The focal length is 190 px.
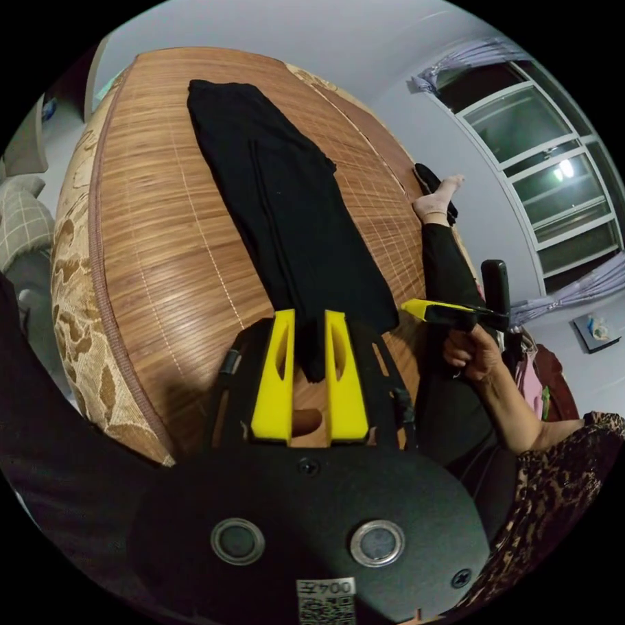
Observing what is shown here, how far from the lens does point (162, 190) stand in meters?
0.149

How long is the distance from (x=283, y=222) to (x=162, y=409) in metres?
0.229

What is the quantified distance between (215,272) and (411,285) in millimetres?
401

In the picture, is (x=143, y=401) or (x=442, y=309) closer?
(x=143, y=401)

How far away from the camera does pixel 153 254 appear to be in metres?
0.138

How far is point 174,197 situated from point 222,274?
11.0 centimetres

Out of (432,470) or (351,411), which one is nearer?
(432,470)

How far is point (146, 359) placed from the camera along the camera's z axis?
119 mm

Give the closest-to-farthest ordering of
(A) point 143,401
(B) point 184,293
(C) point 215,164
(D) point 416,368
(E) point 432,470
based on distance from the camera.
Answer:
(E) point 432,470, (A) point 143,401, (B) point 184,293, (C) point 215,164, (D) point 416,368

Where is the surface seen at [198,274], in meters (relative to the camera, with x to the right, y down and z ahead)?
(-0.107, -0.037, 0.162)

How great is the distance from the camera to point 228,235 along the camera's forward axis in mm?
187

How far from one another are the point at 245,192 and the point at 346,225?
15.7cm

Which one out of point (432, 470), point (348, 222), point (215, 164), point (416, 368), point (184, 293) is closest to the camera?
point (432, 470)

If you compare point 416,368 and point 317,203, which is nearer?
point 317,203

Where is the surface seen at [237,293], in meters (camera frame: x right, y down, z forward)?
(-0.074, -0.019, 0.180)

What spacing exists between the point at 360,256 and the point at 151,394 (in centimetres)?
30.1

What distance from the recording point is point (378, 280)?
11.22 inches

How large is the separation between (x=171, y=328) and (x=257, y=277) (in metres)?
0.099

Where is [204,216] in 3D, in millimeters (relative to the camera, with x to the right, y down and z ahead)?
(-116, -104, 175)

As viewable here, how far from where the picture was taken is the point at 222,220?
0.186m

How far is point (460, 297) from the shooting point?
0.392 m

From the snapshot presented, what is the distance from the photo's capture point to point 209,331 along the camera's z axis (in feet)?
0.515

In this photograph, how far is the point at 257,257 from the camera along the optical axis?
0.193 meters
